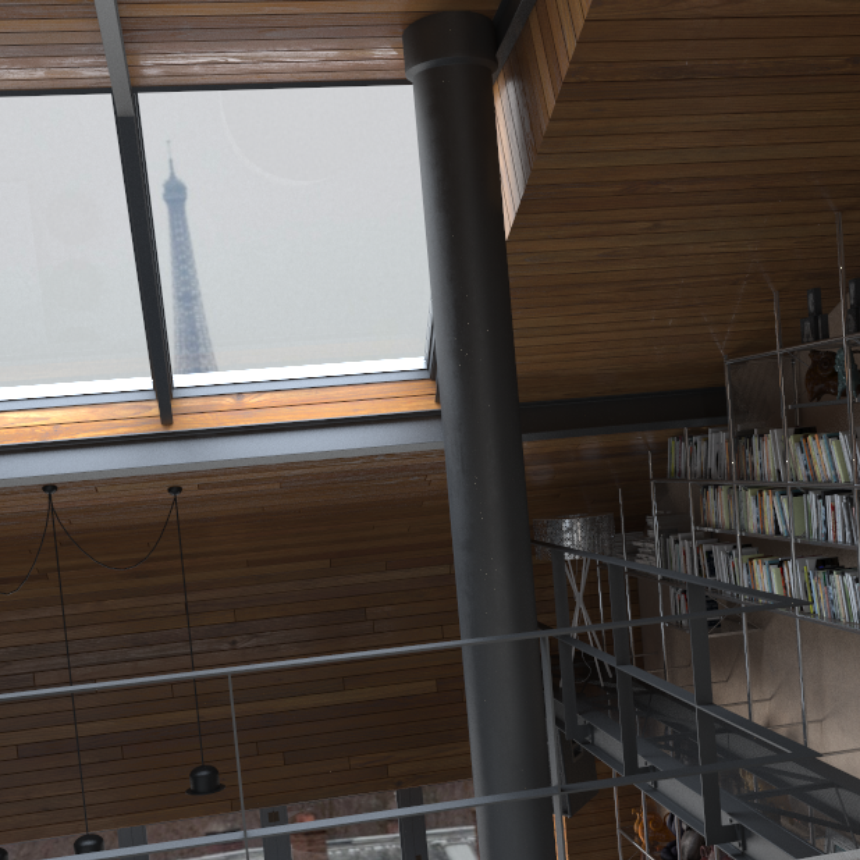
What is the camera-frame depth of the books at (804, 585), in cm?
548.4
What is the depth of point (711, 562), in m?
6.52
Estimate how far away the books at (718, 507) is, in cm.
633.6
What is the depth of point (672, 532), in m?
7.19
